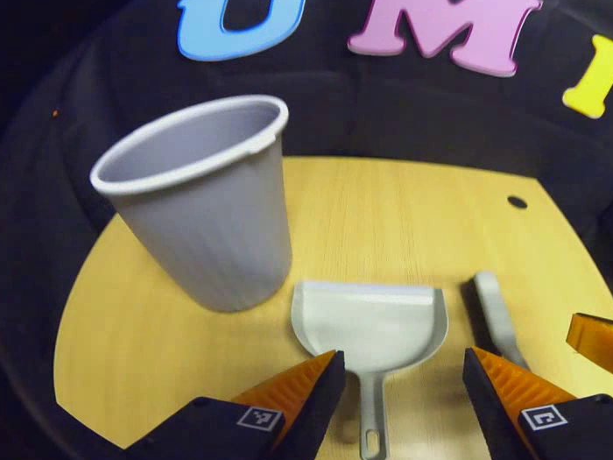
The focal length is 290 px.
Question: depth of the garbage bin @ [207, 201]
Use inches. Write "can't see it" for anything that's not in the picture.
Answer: 5.9 inches

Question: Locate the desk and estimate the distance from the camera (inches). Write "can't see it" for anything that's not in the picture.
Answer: [383, 210], 12.7 inches

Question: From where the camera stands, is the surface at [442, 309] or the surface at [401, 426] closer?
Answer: The surface at [401, 426]

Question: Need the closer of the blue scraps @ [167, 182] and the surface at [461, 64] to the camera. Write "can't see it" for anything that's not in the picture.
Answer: can't see it

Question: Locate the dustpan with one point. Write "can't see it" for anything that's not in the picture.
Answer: [369, 324]

